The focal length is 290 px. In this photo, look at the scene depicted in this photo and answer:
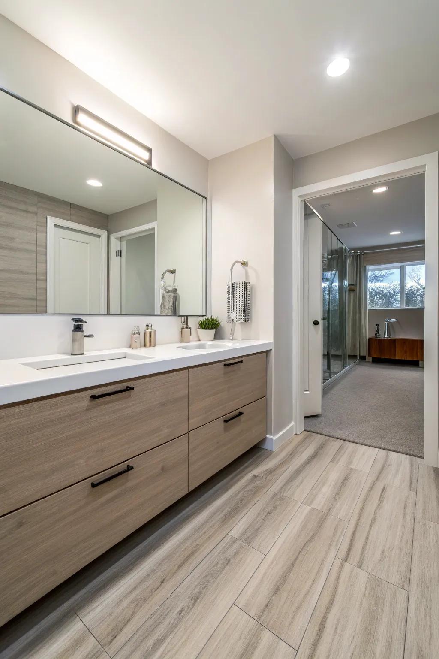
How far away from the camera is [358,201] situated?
3.68m

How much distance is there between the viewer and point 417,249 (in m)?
5.80

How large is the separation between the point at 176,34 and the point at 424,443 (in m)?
2.82

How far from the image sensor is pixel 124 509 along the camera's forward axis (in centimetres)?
116

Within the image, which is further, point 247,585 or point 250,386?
point 250,386

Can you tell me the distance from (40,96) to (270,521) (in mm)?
2370

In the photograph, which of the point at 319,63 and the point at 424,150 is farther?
the point at 424,150

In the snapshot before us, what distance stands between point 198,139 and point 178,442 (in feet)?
7.14

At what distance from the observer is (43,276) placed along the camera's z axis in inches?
56.3

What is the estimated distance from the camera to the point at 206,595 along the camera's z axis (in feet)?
3.48

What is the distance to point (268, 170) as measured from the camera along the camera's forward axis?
218 cm

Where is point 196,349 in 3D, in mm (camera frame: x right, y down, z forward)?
(-163, 139, 2068)

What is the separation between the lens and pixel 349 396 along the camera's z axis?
3.66 m

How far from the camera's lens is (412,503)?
159 centimetres

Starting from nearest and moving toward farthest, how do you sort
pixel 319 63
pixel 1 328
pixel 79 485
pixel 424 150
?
pixel 79 485, pixel 1 328, pixel 319 63, pixel 424 150

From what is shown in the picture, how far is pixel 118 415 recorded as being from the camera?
3.68ft

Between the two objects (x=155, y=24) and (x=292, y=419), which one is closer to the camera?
(x=155, y=24)

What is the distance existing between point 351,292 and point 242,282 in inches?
194

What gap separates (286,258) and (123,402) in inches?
69.4

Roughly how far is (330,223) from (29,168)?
423cm

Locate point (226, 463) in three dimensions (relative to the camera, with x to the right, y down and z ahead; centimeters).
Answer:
(4, 79, 173)

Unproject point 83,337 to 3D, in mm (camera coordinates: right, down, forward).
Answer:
(-708, 44, 1511)

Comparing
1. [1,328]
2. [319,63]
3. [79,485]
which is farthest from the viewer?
[319,63]
